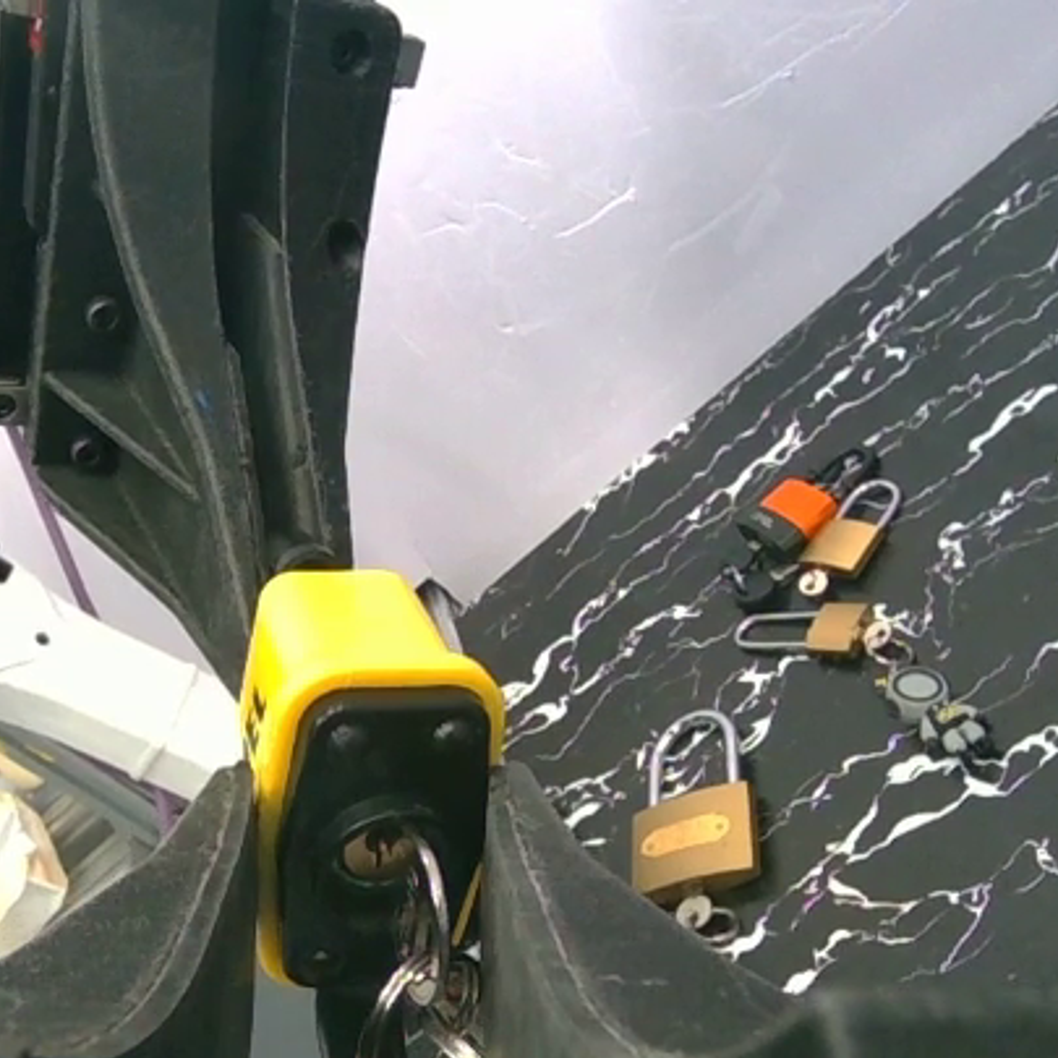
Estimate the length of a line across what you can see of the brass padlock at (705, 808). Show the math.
Physical span: about 5.7 cm
Opposite edges: (646, 808), (753, 808)
Apparent span = 753 - 646 = 107 px
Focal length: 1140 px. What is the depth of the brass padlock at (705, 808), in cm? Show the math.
Distance from the camera = focal length * physical span / apparent span = 1140 * 5.7 / 107 = 60.7 cm
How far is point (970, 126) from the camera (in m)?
0.75
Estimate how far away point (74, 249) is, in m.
0.21
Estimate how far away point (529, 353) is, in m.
0.80
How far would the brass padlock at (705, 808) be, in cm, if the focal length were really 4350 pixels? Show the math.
Distance from the camera = focal length * physical span / apparent span = 4350 * 5.7 / 107 = 231.7 cm
